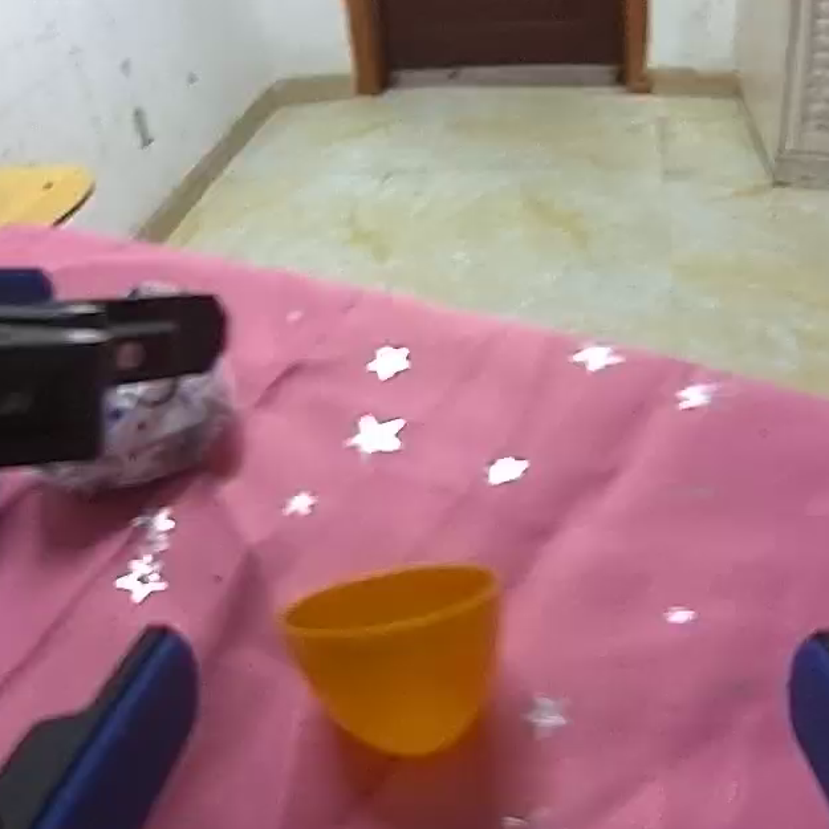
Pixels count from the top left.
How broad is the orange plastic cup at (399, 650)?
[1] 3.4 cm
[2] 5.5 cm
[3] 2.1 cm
1
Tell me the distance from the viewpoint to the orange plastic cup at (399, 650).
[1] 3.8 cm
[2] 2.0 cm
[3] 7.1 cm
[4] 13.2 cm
4
